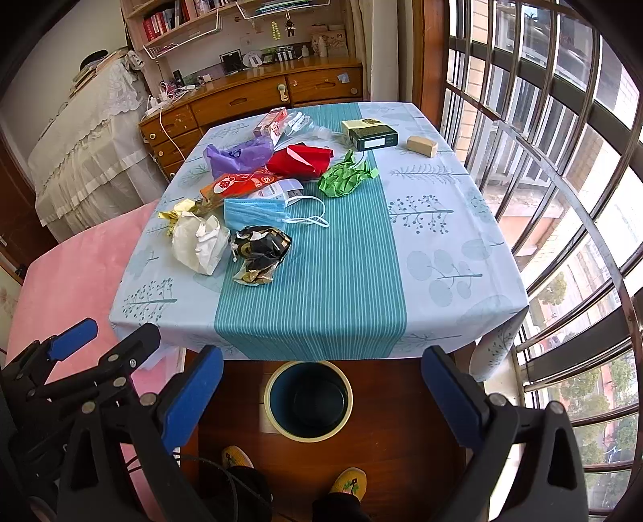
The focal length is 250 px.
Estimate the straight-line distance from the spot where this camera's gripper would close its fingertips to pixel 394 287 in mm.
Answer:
173

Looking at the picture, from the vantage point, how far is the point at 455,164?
39.6 centimetres

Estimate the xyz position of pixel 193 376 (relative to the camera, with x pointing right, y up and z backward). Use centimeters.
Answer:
(-5.0, -3.9, -8.1)

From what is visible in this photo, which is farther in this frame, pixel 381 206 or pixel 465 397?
pixel 381 206

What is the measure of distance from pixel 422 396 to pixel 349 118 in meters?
0.928

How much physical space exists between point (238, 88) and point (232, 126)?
0.478 metres

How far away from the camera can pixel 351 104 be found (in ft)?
1.940

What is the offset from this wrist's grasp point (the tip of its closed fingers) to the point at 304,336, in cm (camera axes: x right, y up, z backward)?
(-2.1, -3.3, -14.6)

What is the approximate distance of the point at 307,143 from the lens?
1.561ft

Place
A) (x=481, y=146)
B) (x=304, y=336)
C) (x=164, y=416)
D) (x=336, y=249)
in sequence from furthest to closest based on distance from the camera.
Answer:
(x=481, y=146), (x=336, y=249), (x=304, y=336), (x=164, y=416)

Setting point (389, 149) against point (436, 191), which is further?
point (389, 149)

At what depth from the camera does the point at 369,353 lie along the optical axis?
0.316 metres

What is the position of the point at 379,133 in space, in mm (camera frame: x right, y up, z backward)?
(112, 283, -418)

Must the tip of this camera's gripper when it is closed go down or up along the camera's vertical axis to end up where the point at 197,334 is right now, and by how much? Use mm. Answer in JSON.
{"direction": "down", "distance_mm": 41}

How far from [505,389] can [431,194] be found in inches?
20.84

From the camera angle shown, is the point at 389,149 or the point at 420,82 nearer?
the point at 389,149

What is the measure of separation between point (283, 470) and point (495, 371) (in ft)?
2.529

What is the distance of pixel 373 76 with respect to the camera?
2.358 ft

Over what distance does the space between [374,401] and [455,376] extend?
82.9 centimetres

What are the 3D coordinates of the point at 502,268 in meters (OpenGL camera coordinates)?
(0.247, 0.010, -0.272)

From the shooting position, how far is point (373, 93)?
791mm

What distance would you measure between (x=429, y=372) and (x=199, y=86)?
5.557ft

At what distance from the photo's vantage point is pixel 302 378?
780mm

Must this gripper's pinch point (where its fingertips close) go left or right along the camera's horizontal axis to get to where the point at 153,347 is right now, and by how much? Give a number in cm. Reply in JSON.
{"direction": "left", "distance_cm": 10.9}

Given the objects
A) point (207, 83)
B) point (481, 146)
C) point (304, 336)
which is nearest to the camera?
point (304, 336)

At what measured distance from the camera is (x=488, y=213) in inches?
12.76

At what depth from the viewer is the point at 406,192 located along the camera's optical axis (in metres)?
0.362
